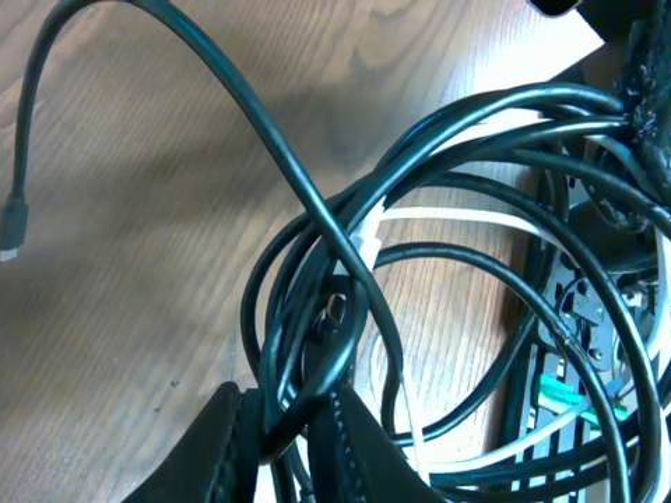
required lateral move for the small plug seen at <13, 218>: left
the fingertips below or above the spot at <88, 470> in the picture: above
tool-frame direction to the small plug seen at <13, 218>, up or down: down
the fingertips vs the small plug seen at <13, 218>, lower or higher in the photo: lower
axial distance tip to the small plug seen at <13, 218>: 183 millimetres
